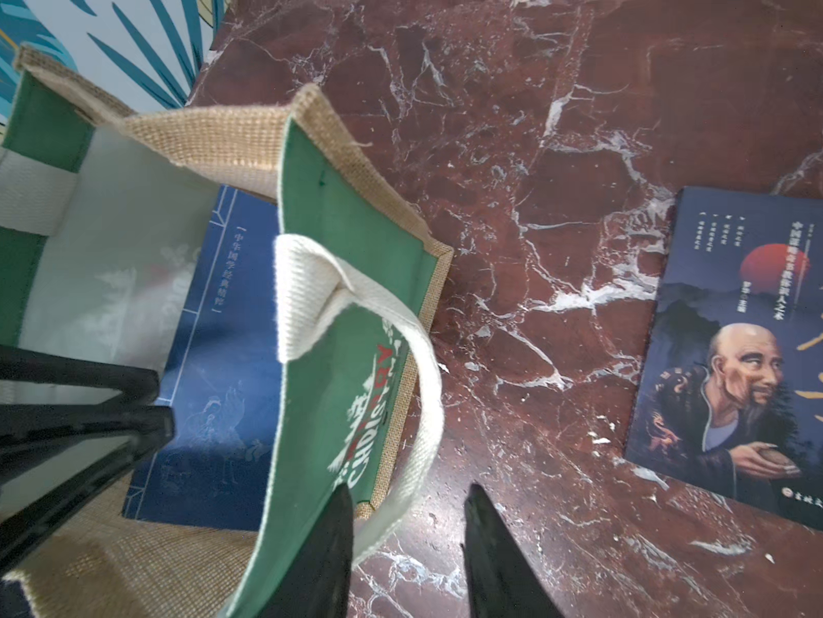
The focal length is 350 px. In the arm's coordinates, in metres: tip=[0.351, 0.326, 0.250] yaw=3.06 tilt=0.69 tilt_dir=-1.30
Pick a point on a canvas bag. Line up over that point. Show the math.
Canvas bag: pixel (313, 168)
Spot straight below the gripper: (476, 410)
Offset right in the picture ≈ -0.042 m
Offset up in the picture ≈ 0.104 m
Picture right, in the arm's axes = (cos(yaw), sin(yaw)) = (cos(3.06), sin(3.06)) = (-0.997, 0.082)
Picture up, in the arm's axes = (-sin(yaw), cos(yaw)) = (-0.082, -0.997)
Move = offset right × picture right + offset up × picture up = -0.042 × (-0.997, 0.082) + 0.104 × (-0.082, -0.997) = (0.033, -0.107) m
Target = tip + move = (0.351, 0.326) + (0.033, -0.107) = (0.384, 0.219) m
Length of the move = √(0.033² + (-0.107)²) = 0.112 m
Lined up before the move (within 0.02 m)? 0.112 ≥ 0.02, so no
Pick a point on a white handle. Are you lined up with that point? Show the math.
White handle: pixel (320, 284)
Spot straight below the gripper: (476, 410)
Offset right in the picture ≈ -0.034 m
Offset up in the picture ≈ 0.060 m
Picture right, in the arm's axes = (cos(yaw), sin(yaw)) = (cos(3.06), sin(3.06)) = (-0.997, 0.082)
Picture up, in the arm's axes = (-sin(yaw), cos(yaw)) = (-0.082, -0.997)
Move = offset right × picture right + offset up × picture up = -0.034 × (-0.997, 0.082) + 0.060 × (-0.082, -0.997) = (0.029, -0.063) m
Target = tip + move = (0.351, 0.326) + (0.029, -0.063) = (0.380, 0.263) m
Length of the move = √(0.029² + (-0.063)²) = 0.069 m
Lined up (within 0.02 m)? 0.069 ≥ 0.02, so no
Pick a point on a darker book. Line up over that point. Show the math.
Darker book: pixel (772, 408)
Spot straight below the gripper: (476, 410)
Offset right in the picture ≈ 0.210 m
Offset up in the picture ≈ 0.010 m
Picture right, in the arm's axes = (cos(yaw), sin(yaw)) = (cos(3.06), sin(3.06)) = (-0.997, 0.082)
Picture up, in the arm's axes = (-sin(yaw), cos(yaw)) = (-0.082, -0.997)
Move = offset right × picture right + offset up × picture up = 0.210 × (-0.997, 0.082) + 0.010 × (-0.082, -0.997) = (-0.210, 0.007) m
Target = tip + move = (0.351, 0.326) + (-0.210, 0.007) = (0.141, 0.333) m
Length of the move = √((-0.210)² + 0.007²) = 0.210 m
Lined up before the move (within 0.02 m)? 0.210 ≥ 0.02, so no
